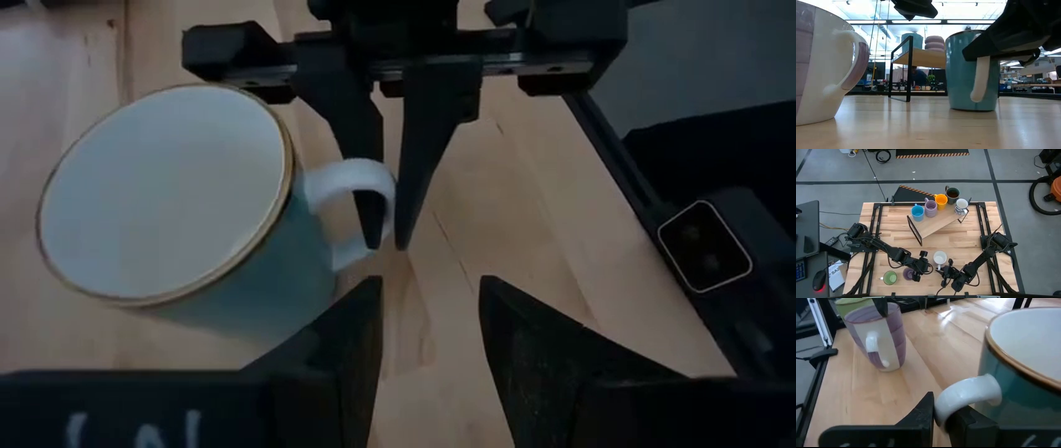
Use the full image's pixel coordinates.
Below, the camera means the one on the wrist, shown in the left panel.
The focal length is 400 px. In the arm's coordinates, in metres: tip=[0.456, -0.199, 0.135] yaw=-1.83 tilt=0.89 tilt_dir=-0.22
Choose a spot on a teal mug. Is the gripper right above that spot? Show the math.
Teal mug: at (173, 212)
Spot straight below the gripper: (433, 385)
Gap right in the picture ≈ -0.088 m
Gap up in the picture ≈ 0.035 m
Picture right, in the arm's axes = (cos(yaw), sin(yaw)) = (cos(-1.83), sin(-1.83)) = (-0.256, -0.967)
Picture up, in the arm's axes = (-sin(yaw), cos(yaw)) = (0.967, -0.256)
Move = gap right * picture right + gap up * picture up = -0.088 * (-0.256, -0.967) + 0.035 * (0.967, -0.256) = (0.056, 0.076) m
New position = tip + move = (0.456, -0.199) + (0.056, 0.076) = (0.512, -0.123) m
Distance to move = sqrt(0.056^2 + 0.076^2) = 0.094 m
Lined up (within 0.02 m)? 0.094 >= 0.02, so no
